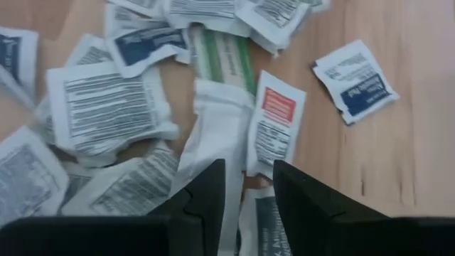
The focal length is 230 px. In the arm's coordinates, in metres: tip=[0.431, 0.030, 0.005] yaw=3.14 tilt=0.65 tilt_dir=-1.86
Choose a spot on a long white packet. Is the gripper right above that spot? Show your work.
Long white packet: pixel (216, 139)
Spot straight below the gripper: (246, 169)
Offset right in the picture ≈ -0.015 m
Offset up in the picture ≈ 0.015 m
Picture right, in the arm's axes = (cos(yaw), sin(yaw)) = (cos(3.14), sin(3.14)) = (-1.000, 0.002)
Picture up, in the arm's axes = (-sin(yaw), cos(yaw)) = (-0.002, -1.000)
Move = offset right × picture right + offset up × picture up = -0.015 × (-1.000, 0.002) + 0.015 × (-0.002, -1.000) = (0.015, -0.015) m
Target = tip + move = (0.431, 0.030) + (0.015, -0.015) = (0.446, 0.015) m
Distance to move = √(0.015² + (-0.015)²) = 0.021 m
Lined up (within 0.02 m)? 0.021 ≥ 0.02, so no
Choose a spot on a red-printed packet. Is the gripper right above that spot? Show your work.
Red-printed packet: pixel (274, 131)
Spot straight below the gripper: (246, 169)
Offset right in the picture ≈ 0.016 m
Offset up in the picture ≈ 0.021 m
Picture right, in the arm's axes = (cos(yaw), sin(yaw)) = (cos(3.14), sin(3.14)) = (-1.000, 0.002)
Picture up, in the arm's axes = (-sin(yaw), cos(yaw)) = (-0.002, -1.000)
Move = offset right × picture right + offset up × picture up = 0.016 × (-1.000, 0.002) + 0.021 × (-0.002, -1.000) = (-0.016, -0.021) m
Target = tip + move = (0.431, 0.030) + (-0.016, -0.021) = (0.415, 0.009) m
Distance to move = √((-0.016)² + (-0.021)²) = 0.026 m
Lined up (within 0.02 m)? 0.026 ≥ 0.02, so no
